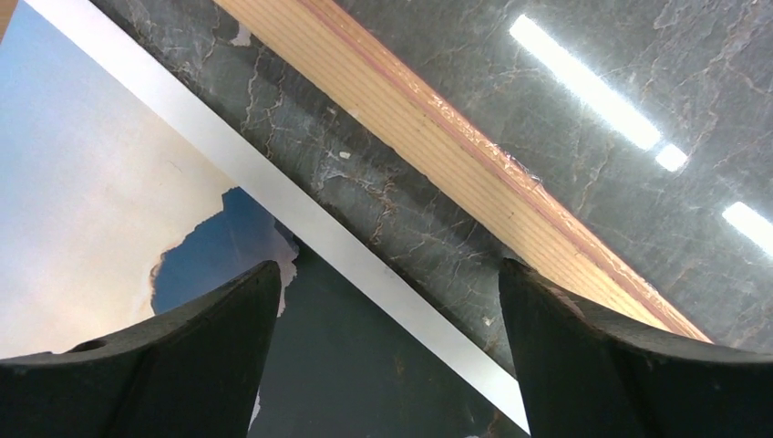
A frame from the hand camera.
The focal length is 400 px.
the brown backing board seen at (x=304, y=27) left-right relation to gripper ... left
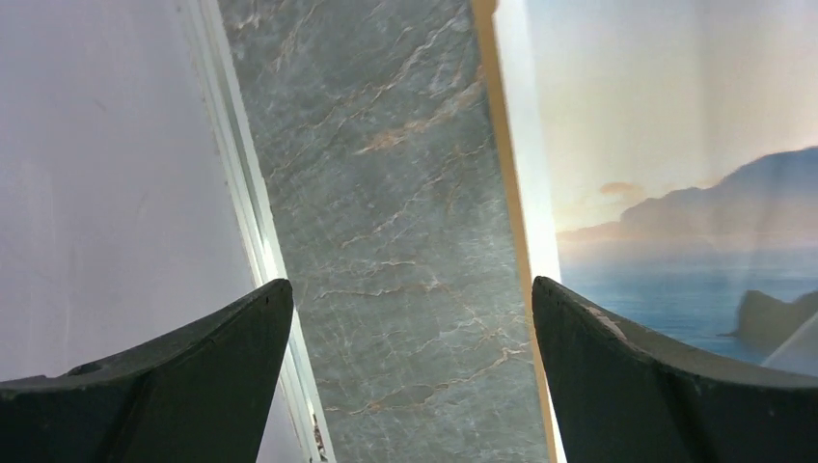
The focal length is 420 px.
the thin brown board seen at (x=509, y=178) left-right relation to gripper ... right
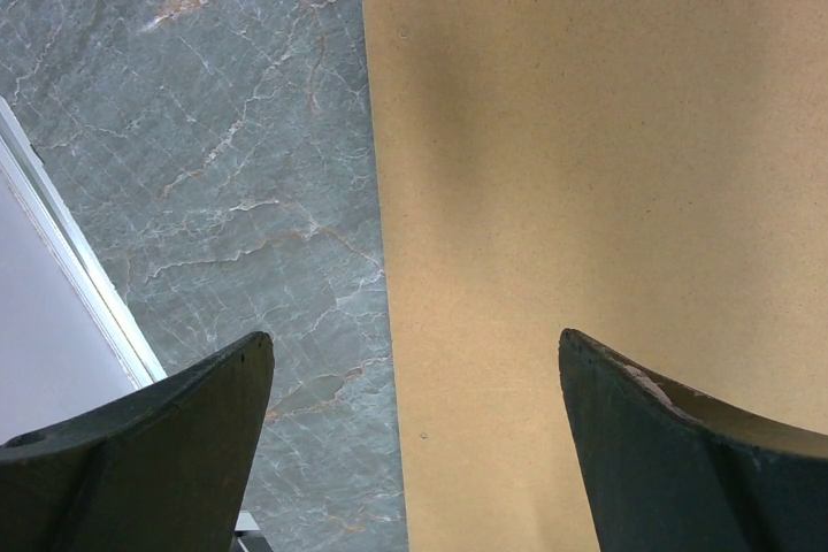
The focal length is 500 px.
the brown backing board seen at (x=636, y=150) left-right relation to gripper ... right
